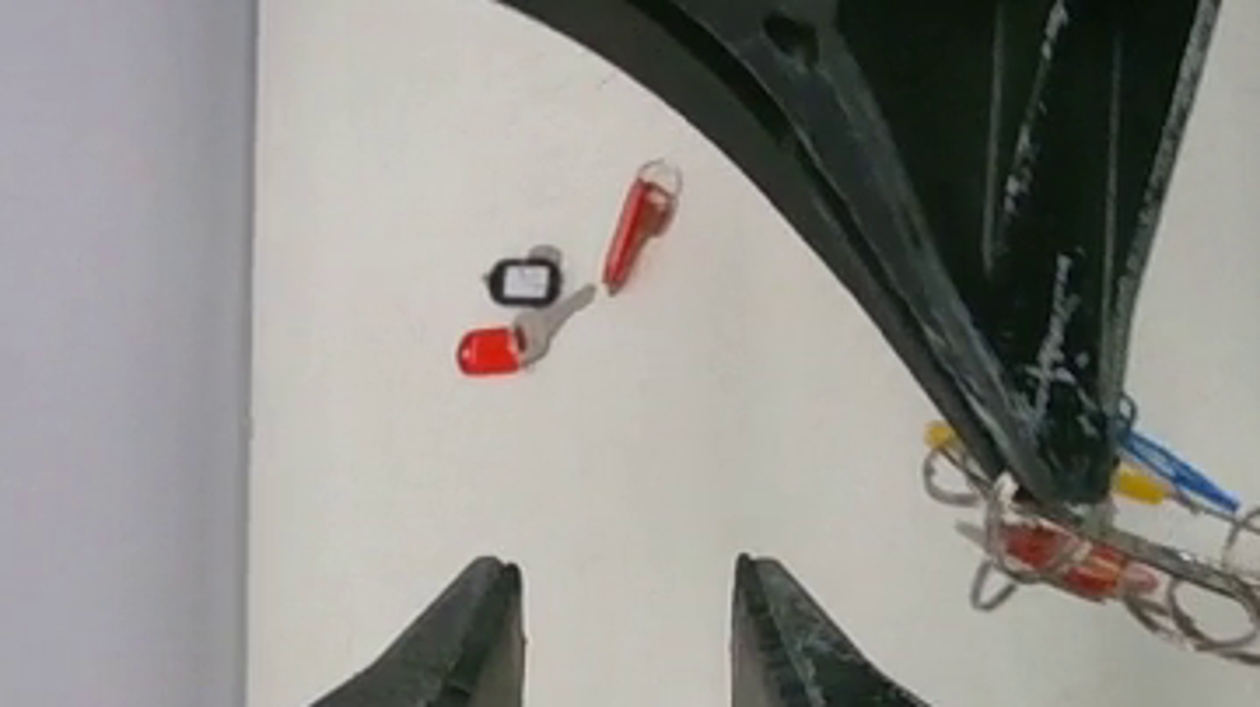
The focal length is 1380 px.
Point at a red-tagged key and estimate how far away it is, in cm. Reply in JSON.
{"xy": [649, 204], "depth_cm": 59.4}
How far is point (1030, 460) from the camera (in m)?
0.198
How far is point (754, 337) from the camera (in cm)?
55.3
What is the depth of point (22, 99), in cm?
75.2
